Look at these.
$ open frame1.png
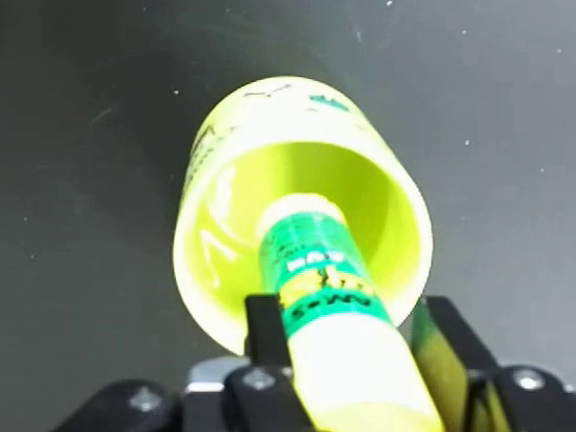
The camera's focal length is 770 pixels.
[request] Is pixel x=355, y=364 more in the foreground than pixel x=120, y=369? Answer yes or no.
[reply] yes
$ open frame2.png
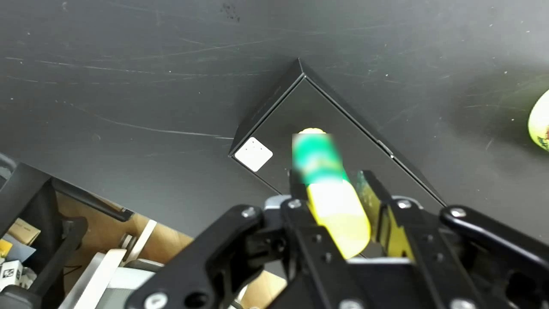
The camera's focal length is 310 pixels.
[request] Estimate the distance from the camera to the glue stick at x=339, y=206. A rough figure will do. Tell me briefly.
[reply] Close to 0.14 m.
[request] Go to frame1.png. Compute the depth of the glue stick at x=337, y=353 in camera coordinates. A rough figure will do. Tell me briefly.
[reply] It's 0.15 m away.
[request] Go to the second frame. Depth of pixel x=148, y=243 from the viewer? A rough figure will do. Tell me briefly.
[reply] Its depth is about 1.43 m.
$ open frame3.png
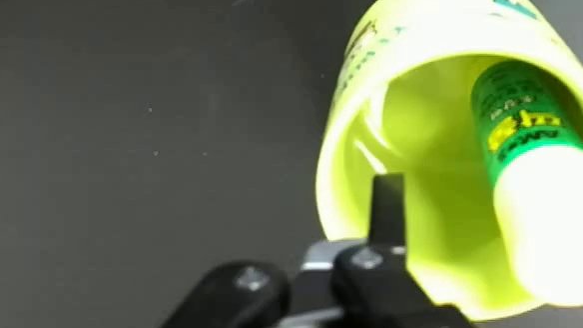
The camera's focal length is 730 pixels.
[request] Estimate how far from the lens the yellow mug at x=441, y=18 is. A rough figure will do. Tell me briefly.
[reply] Depth: 0.20 m.
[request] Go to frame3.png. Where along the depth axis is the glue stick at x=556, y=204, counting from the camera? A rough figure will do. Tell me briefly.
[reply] 0.16 m, roughly.
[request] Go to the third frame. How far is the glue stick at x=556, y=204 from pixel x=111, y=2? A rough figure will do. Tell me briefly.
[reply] Somewhere around 0.19 m.
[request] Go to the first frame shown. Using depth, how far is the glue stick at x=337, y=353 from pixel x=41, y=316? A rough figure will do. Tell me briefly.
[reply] About 0.25 m apart.
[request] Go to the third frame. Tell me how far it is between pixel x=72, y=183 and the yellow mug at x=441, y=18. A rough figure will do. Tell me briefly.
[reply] Somewhere around 0.19 m.
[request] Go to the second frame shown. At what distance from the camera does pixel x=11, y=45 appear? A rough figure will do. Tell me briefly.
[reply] 0.32 m.
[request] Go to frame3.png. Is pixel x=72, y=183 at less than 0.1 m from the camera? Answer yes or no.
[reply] no
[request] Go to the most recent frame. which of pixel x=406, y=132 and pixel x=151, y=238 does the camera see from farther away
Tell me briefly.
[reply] Pixel x=151, y=238 is further.
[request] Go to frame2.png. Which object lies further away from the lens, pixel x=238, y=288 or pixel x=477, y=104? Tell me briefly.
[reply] Looks like pixel x=477, y=104.
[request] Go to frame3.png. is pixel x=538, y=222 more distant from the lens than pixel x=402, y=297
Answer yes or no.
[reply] yes
